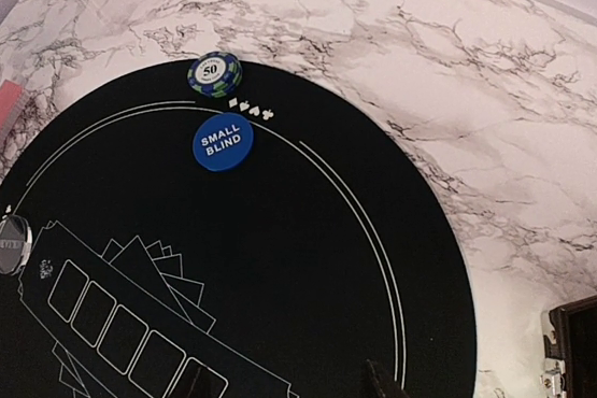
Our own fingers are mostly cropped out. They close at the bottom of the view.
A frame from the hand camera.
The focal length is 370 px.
distance from camera to the blue small-blind disc seen at <222, 143>: 27.5 centimetres.
lateral correction for the blue small-blind disc seen at <222, 143>: Left 4.5 centimetres.
fingers-to-blue small-blind disc seen at <222, 143> vertical offset, tool frame: Up 0.2 centimetres.
